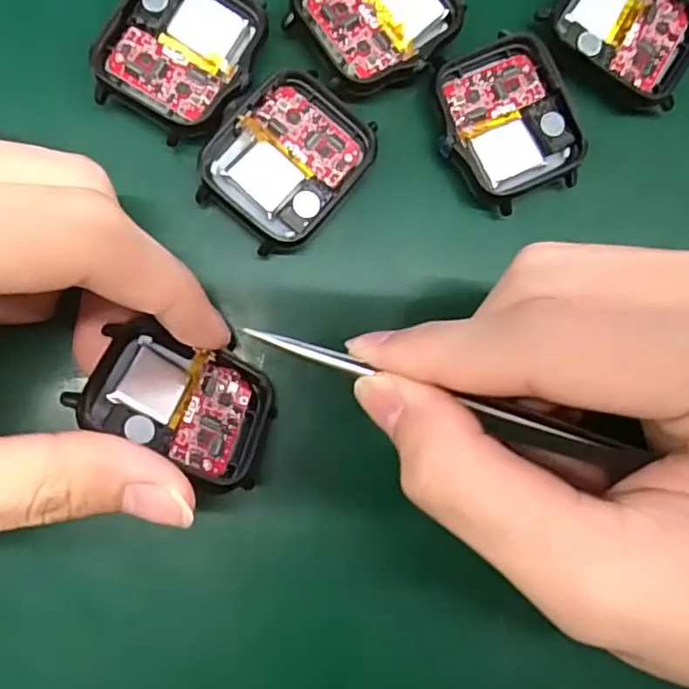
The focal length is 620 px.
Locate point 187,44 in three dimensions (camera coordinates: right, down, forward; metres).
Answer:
(-0.044, -0.083, 0.173)

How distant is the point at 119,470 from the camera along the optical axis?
13.2cm

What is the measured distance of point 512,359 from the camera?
0.125m

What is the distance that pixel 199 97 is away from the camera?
0.562 ft

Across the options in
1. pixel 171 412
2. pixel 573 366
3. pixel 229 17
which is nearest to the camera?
pixel 573 366

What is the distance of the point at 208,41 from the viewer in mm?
174

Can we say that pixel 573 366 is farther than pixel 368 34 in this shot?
No

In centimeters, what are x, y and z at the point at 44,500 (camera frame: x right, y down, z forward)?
(-6.2, 3.2, 12.8)

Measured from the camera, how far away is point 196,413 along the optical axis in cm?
15.8

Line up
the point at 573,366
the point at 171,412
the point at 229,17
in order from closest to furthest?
the point at 573,366 → the point at 171,412 → the point at 229,17

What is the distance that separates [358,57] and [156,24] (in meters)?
0.057

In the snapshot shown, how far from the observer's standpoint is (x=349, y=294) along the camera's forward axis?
185 mm

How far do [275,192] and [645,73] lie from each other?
0.387ft

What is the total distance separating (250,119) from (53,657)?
0.154 meters

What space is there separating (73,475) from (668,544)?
119mm

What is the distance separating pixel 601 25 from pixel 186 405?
165 mm

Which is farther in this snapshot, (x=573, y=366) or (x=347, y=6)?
(x=347, y=6)

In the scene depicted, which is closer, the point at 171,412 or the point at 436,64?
the point at 171,412

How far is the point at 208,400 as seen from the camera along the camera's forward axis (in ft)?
0.529

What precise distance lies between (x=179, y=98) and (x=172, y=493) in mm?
106

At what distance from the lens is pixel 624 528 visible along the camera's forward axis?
0.393ft

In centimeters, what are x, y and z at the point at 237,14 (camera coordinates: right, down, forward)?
(-3.0, -9.3, 17.6)

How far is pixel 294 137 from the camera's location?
0.174 m
